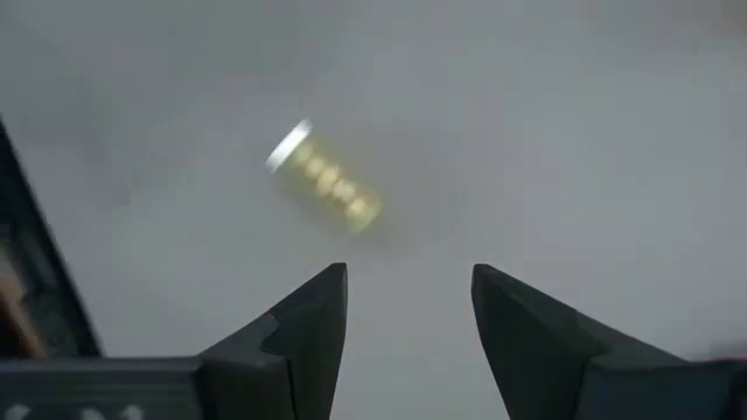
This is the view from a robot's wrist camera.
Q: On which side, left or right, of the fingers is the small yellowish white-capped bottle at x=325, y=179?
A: The small yellowish white-capped bottle at x=325, y=179? left.
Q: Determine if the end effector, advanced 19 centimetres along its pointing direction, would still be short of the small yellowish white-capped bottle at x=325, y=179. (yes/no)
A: No.
